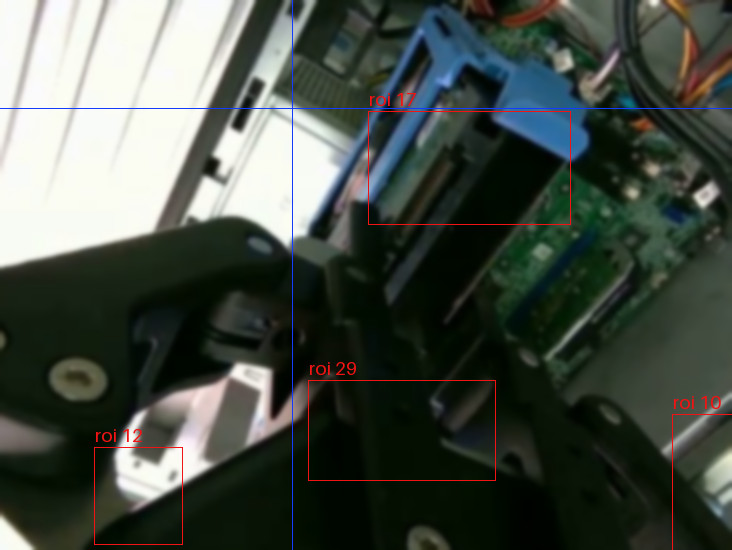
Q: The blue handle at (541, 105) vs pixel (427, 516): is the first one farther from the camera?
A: Yep
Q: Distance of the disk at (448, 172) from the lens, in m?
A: 0.129 m
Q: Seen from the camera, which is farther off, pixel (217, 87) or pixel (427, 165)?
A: Pixel (217, 87)
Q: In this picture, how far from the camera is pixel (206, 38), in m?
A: 0.420 m
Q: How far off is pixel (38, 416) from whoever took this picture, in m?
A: 0.062 m
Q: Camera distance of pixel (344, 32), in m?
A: 0.270 m
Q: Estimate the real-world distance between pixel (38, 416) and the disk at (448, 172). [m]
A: 0.093 m
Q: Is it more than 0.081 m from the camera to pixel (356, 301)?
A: Yep
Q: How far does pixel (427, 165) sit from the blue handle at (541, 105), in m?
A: 0.030 m
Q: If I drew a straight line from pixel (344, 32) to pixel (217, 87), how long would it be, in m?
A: 0.062 m
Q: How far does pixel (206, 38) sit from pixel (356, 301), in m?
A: 0.372 m
